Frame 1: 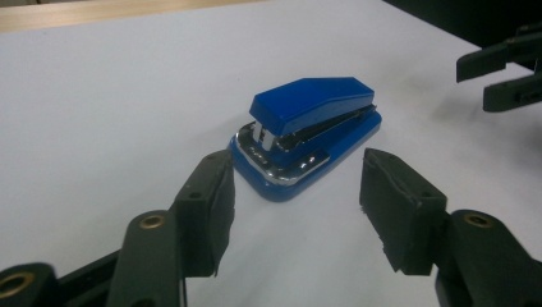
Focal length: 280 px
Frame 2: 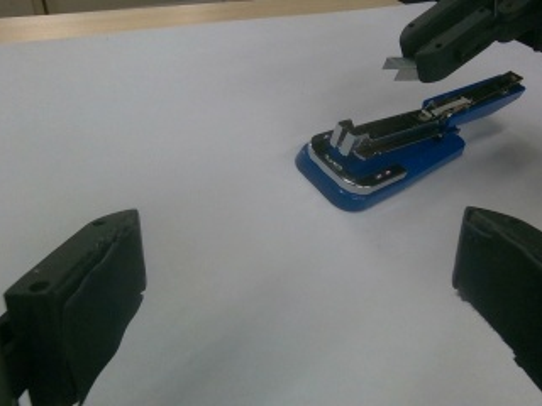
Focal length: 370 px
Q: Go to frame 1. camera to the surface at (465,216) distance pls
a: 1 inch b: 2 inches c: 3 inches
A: c
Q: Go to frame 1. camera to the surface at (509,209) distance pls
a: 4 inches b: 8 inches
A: b
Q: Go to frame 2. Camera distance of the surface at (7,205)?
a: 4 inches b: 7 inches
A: b
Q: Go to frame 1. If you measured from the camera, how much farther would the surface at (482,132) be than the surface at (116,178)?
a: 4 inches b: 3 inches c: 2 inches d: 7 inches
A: a
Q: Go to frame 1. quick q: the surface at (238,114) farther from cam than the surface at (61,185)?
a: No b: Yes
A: b
